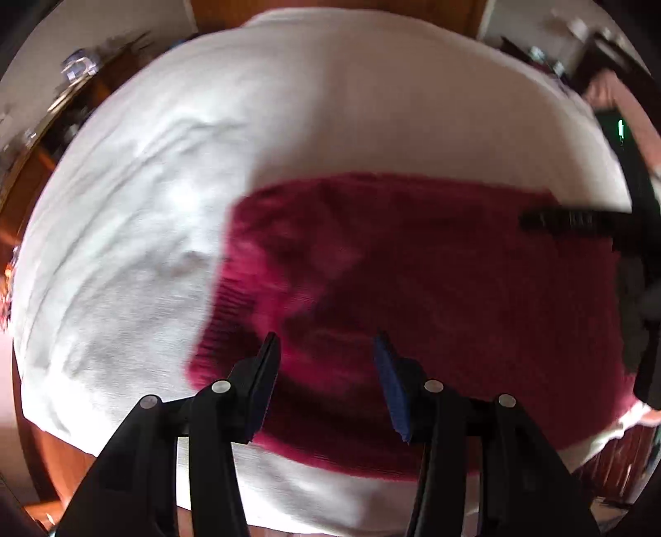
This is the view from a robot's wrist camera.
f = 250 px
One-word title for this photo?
Cloth
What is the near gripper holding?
It isn't holding anything; its jaws are open over the dark red fabric.
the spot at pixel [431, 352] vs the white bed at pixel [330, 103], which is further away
Farther: the white bed at pixel [330, 103]
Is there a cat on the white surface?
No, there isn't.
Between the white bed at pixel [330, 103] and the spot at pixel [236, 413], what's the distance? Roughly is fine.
About 337 mm.
